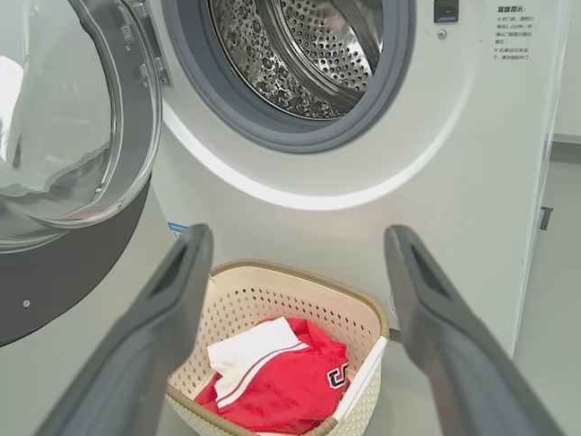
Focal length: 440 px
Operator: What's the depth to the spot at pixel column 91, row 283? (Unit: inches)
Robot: It's about 20 inches away.
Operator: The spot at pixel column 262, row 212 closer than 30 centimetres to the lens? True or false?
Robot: False.
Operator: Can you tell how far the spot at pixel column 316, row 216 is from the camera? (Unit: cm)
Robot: Around 62 centimetres.
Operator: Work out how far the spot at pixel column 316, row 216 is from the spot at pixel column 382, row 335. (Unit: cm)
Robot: It comes to 19 centimetres.
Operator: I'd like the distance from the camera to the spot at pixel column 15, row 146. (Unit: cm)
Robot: Around 40 centimetres.
